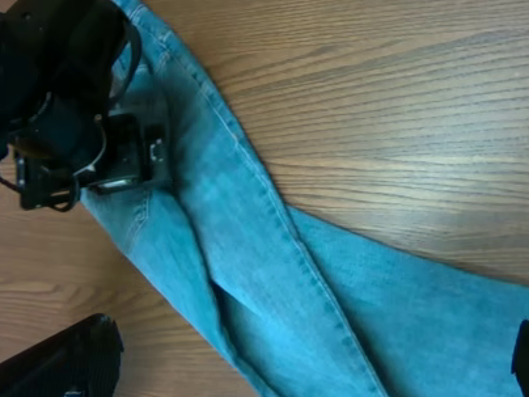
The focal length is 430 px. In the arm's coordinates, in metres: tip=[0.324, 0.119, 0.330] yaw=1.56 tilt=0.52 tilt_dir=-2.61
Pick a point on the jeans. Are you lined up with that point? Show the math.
Jeans: pixel (365, 333)
Spot straight below the gripper: (415, 221)
Error right in the image ≈ -0.050 m
Error up in the image ≈ -0.116 m
Image right, in the arm's axes = (cos(yaw), sin(yaw)) = (cos(1.56), sin(1.56)) = (0.011, 1.000)
Image up, in the arm's axes = (-sin(yaw), cos(yaw)) = (-1.000, 0.011)
Move = error right * image right + error up * image up = -0.050 * (0.011, 1.000) + (-0.116) * (-1.000, 0.011) = (0.115, -0.051) m
New position = tip + move = (0.324, 0.119) + (0.115, -0.051) = (0.439, 0.068) m
Length of the move = sqrt(0.115^2 + (-0.051)^2) = 0.126 m
Lined up (within 0.02 m)? 0.126 >= 0.02, so no
